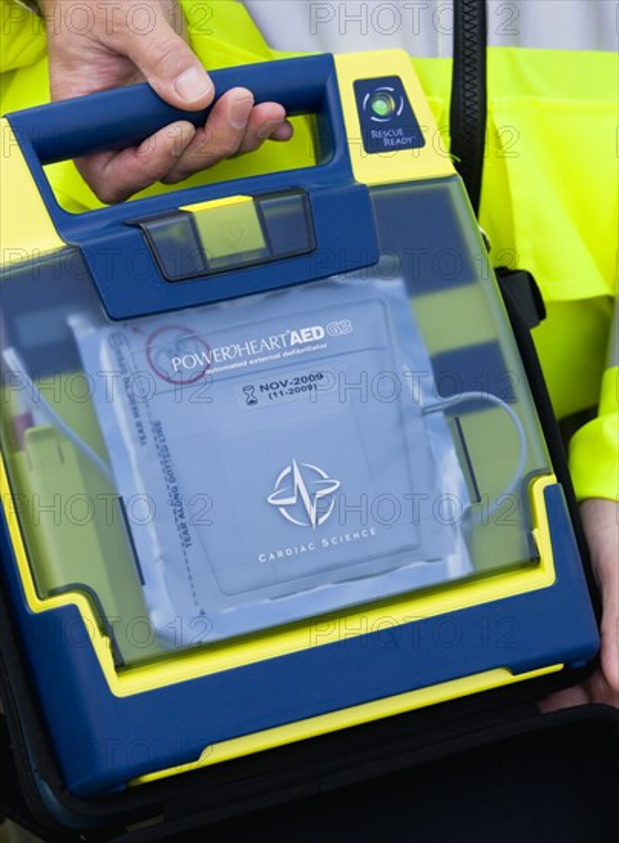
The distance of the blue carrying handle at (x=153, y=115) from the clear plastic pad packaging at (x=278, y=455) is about 183 mm.
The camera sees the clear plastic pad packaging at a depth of 809 mm.
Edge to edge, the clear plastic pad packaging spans 190 mm.
